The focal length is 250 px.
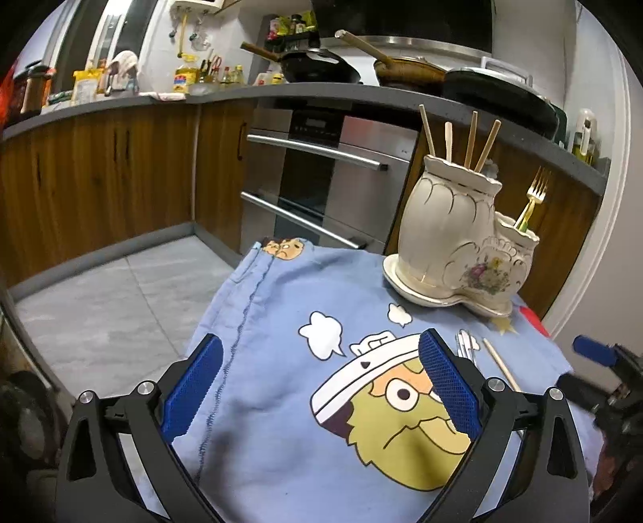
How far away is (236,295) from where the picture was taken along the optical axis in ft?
0.671

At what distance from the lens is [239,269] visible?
24.3 cm

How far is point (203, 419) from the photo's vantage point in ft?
0.358

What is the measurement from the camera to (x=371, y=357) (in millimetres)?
185

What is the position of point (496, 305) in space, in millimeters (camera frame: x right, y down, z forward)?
(201, 46, 231)

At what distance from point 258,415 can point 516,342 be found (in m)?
0.288

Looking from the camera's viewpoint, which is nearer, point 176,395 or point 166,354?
point 176,395

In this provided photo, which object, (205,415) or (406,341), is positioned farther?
(406,341)

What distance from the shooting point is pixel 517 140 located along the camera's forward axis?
314 mm

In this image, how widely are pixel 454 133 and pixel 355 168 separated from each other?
26.4 cm

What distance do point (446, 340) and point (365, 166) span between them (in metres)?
0.429

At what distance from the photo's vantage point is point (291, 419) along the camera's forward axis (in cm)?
12.6

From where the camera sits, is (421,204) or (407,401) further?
(421,204)

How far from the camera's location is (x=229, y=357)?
15.2 cm

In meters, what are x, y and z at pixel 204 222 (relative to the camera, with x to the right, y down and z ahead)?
(-0.605, -0.221, 1.167)

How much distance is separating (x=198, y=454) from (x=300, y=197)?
2.312 ft

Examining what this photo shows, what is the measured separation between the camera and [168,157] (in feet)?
3.087
